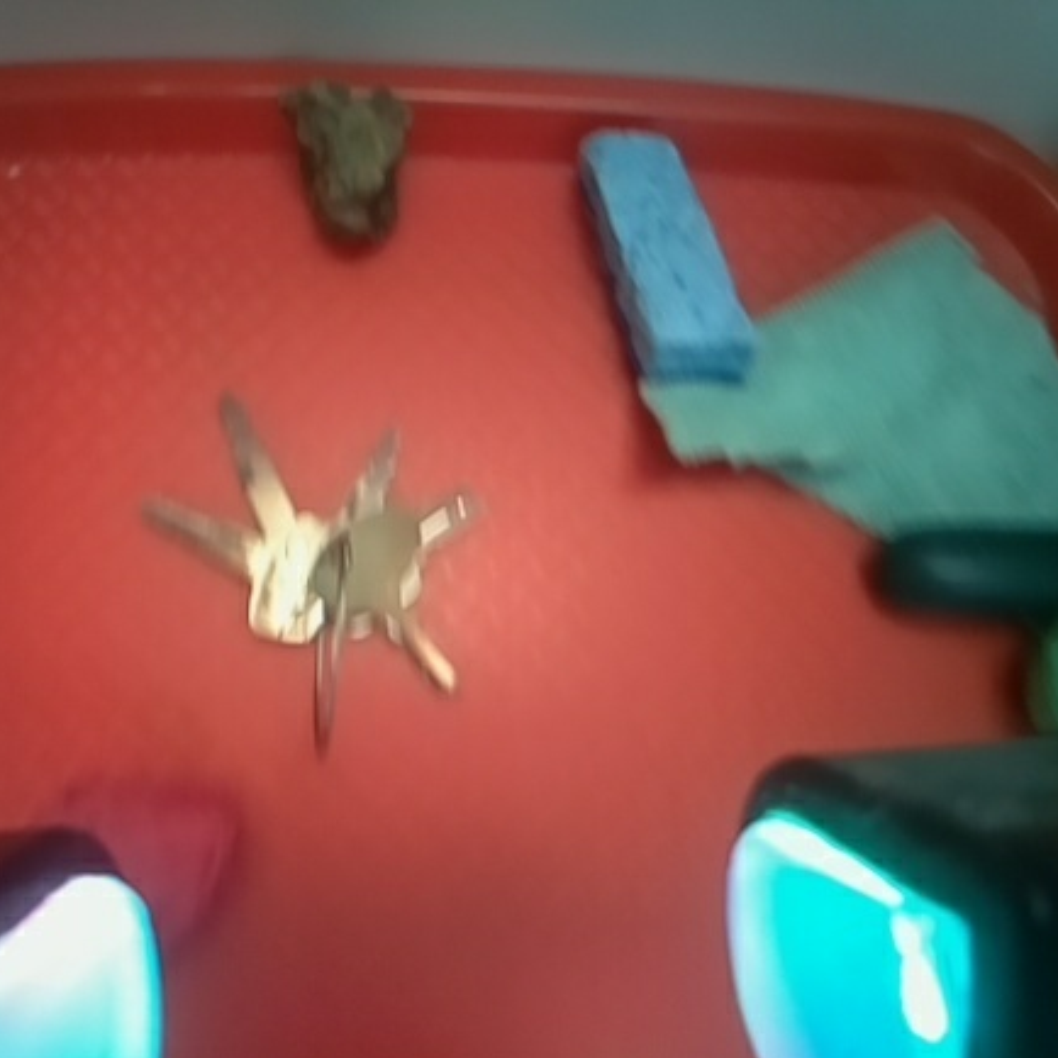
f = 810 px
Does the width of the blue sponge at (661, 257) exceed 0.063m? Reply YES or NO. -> NO.
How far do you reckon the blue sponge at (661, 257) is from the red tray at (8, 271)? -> 0.174m.
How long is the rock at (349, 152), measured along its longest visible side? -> 0.040m.
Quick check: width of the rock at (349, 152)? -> 0.028m.
